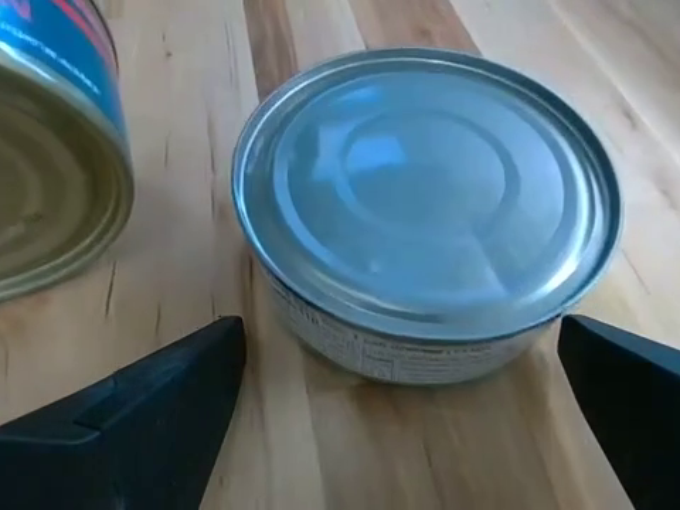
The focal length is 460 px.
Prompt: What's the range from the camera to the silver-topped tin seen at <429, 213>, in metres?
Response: 0.095 m

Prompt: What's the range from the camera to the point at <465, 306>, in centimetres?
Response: 8.5 cm

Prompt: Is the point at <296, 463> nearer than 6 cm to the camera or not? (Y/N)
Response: N

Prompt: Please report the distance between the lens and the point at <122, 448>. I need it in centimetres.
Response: 6.4 cm

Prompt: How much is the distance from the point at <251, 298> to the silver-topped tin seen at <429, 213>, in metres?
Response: 0.053 m

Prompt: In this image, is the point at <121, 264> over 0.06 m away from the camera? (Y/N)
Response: Y

